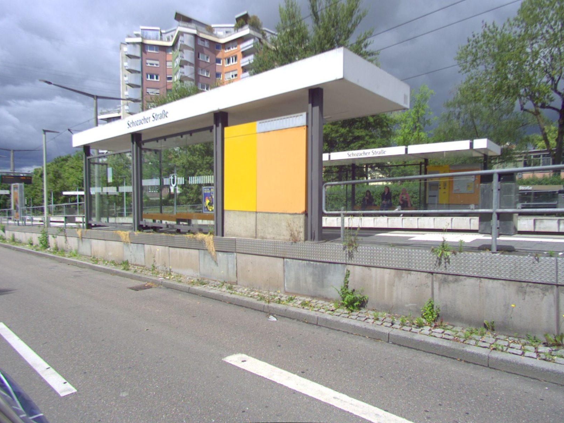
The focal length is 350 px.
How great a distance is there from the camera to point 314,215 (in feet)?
17.7

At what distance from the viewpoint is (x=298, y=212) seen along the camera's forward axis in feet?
18.2

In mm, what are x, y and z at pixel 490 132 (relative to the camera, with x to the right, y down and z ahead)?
(19190, -7132, 32174)

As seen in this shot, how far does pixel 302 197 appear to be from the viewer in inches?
217

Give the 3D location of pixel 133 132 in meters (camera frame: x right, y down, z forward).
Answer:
(-3.85, -1.99, 9.16)

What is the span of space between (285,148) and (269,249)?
166 cm

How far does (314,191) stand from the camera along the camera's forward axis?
212 inches

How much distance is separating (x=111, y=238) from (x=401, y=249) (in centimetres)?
860

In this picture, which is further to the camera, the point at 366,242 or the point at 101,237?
the point at 101,237

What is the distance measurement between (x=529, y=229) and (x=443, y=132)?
89.4 feet

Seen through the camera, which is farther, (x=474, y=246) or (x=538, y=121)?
(x=538, y=121)

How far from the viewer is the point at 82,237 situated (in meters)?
11.8

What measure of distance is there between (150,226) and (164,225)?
0.86m

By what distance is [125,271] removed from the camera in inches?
336

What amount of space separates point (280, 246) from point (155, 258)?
4.15 m

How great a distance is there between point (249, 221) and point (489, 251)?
12.6 feet

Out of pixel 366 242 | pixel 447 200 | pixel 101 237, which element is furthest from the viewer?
pixel 447 200

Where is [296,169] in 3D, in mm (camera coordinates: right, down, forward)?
(238, -651, 5592)

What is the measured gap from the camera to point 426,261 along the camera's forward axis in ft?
13.6

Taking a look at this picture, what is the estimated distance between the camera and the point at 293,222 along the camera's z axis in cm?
564

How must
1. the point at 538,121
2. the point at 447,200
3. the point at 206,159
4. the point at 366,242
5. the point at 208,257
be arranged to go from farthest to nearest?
the point at 206,159 → the point at 538,121 → the point at 447,200 → the point at 208,257 → the point at 366,242

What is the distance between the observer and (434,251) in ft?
13.5

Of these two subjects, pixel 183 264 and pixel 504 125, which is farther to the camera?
pixel 504 125
